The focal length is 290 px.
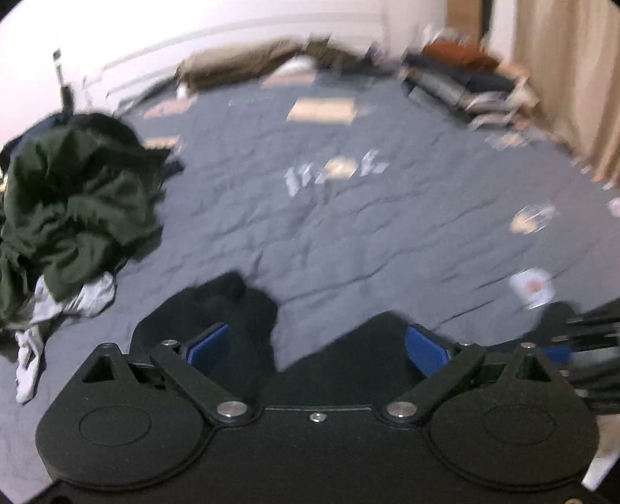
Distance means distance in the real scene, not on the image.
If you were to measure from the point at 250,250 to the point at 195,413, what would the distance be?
0.340m

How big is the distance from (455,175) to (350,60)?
1.157 metres

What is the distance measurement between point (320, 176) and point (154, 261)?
31.7 centimetres

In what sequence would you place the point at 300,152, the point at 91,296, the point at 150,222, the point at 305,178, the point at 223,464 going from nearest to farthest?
the point at 223,464, the point at 91,296, the point at 150,222, the point at 305,178, the point at 300,152

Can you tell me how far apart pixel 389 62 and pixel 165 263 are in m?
1.667

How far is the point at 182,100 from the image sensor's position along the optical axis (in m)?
1.062

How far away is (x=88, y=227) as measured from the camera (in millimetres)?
331

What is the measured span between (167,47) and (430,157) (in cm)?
153.8

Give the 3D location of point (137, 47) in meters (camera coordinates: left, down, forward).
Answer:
(1.007, -1.161, 1.055)

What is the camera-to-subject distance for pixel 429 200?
1.490 ft

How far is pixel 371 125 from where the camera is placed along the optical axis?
27.12 inches

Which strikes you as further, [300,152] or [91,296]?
[300,152]

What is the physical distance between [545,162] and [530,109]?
3.520ft

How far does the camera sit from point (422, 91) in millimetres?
837

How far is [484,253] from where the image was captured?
36.5 centimetres

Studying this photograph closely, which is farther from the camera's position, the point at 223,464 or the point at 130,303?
the point at 130,303

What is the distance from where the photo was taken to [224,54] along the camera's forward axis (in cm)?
107.1

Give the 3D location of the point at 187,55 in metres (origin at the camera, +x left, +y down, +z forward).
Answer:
(0.722, -1.106, 1.198)

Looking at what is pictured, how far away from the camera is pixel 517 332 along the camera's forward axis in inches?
10.79

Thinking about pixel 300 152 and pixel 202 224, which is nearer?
pixel 202 224

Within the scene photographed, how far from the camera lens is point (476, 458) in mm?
38

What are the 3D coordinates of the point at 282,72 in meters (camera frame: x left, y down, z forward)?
(0.174, -0.887, 1.198)

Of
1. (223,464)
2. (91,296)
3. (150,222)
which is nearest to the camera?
(223,464)
